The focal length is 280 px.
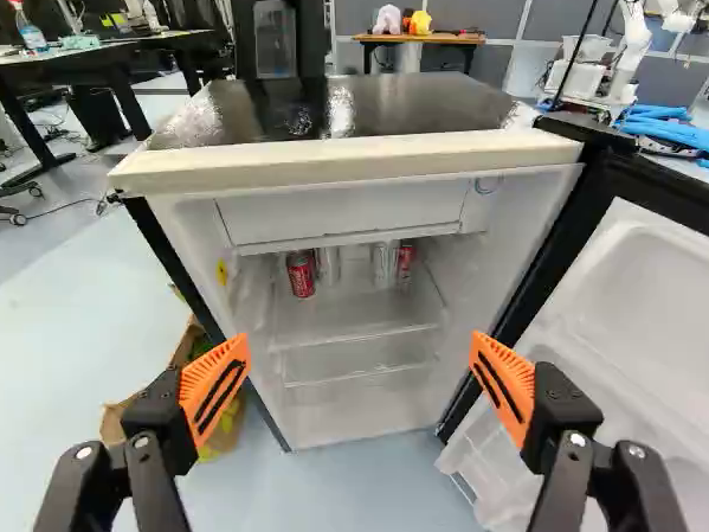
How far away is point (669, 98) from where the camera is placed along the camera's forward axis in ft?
8.045

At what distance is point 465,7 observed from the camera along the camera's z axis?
2.337m

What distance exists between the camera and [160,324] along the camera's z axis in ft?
3.600

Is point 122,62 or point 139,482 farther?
point 122,62

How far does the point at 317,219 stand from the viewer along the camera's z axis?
1.267ft

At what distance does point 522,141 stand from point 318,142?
187 millimetres

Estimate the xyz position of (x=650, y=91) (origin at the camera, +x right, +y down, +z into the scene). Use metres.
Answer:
(2.667, -1.572, 2.465)

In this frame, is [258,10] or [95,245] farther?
[95,245]

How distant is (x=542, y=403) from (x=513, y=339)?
344 millimetres

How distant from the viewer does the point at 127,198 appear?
24.2cm

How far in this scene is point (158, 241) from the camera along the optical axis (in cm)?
27.6

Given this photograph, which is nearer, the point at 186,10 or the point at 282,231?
the point at 282,231

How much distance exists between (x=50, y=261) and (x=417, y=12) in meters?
2.916

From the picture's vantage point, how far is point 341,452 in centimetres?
75.2

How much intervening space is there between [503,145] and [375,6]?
3034 mm

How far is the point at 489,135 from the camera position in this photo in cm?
27.1

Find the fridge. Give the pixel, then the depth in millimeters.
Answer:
(347,160), 238 millimeters

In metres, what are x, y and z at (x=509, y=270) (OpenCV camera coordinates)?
(0.213, 0.007, 0.382)
